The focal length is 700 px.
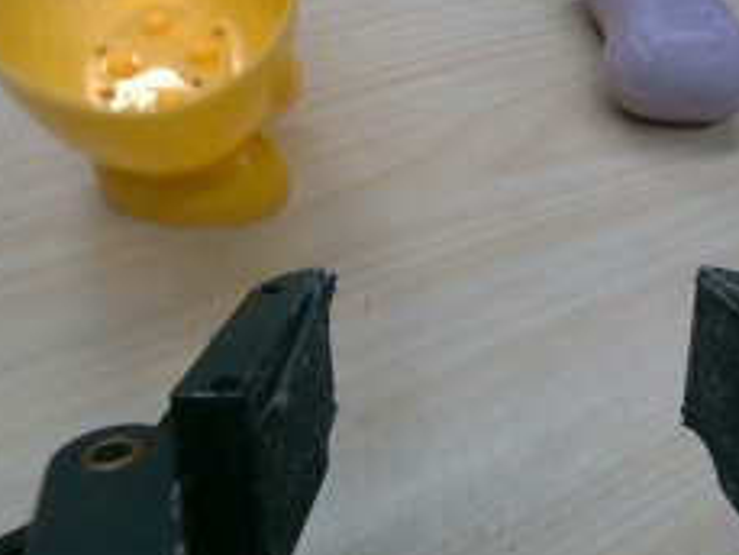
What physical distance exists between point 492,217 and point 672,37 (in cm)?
8.0

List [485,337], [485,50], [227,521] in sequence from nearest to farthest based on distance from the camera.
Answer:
[227,521] → [485,337] → [485,50]

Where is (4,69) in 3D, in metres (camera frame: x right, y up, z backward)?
(-0.069, 0.040, -0.142)

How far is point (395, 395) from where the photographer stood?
6.18 inches

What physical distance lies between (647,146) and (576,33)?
0.065 meters

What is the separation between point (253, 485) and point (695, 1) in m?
0.216

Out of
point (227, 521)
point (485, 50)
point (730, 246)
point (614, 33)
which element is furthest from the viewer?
point (485, 50)

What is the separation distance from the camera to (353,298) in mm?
173

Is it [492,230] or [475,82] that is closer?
[492,230]

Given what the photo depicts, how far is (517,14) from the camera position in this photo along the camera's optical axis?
0.262 meters

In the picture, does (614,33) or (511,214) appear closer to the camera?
(511,214)

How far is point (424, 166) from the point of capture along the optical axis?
205 mm

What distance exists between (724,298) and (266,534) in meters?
0.061

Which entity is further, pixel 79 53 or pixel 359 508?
pixel 79 53

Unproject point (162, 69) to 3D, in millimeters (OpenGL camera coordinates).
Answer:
(-53, 54, -188)

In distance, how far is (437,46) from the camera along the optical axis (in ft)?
0.803

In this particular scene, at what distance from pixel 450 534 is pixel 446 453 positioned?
17 millimetres

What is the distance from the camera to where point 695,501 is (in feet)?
0.465

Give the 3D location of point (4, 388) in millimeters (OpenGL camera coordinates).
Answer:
(-75, -23, -157)

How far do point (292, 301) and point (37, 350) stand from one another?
0.096 m

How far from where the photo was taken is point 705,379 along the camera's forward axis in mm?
90

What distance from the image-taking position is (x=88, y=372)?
0.159m

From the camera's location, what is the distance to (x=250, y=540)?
72 millimetres
